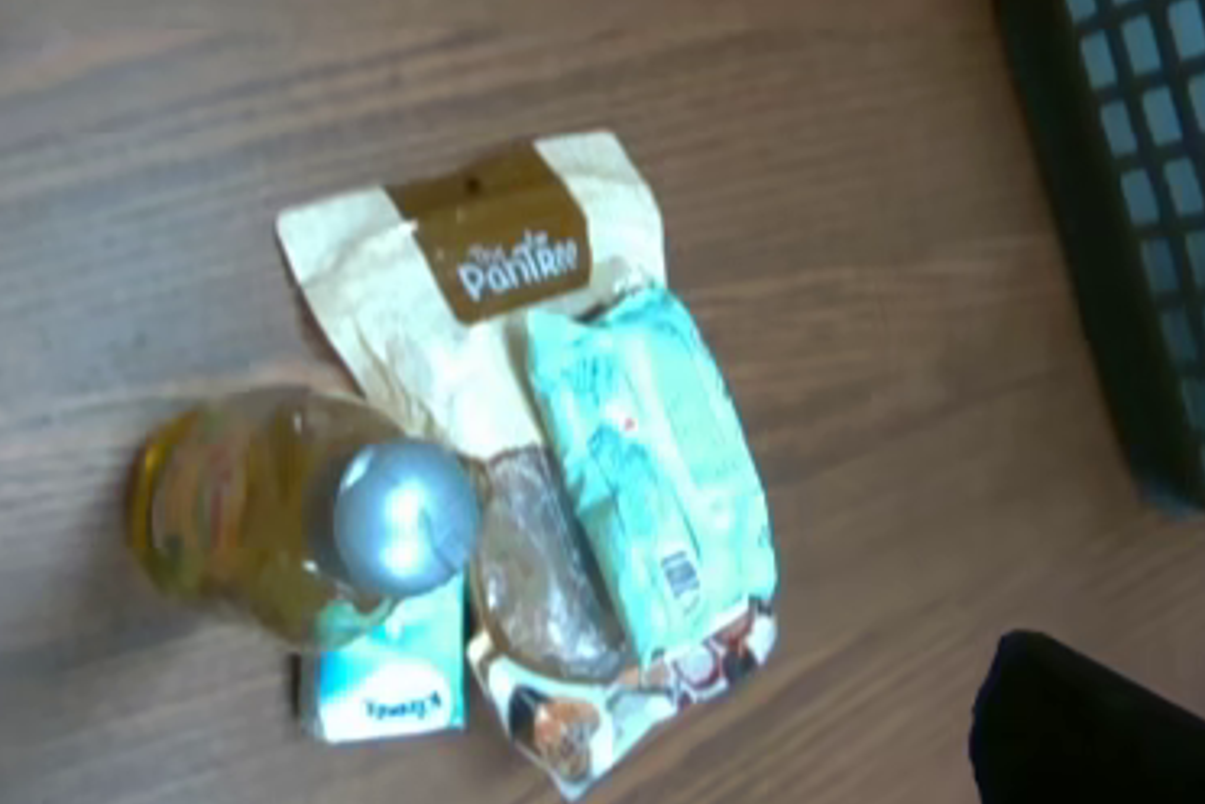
* **real length of the pale blue packet @ [626, 380]:** 119 millimeters.
* **the pale blue packet @ [626, 380] distance from viewpoint:** 372 millimeters.
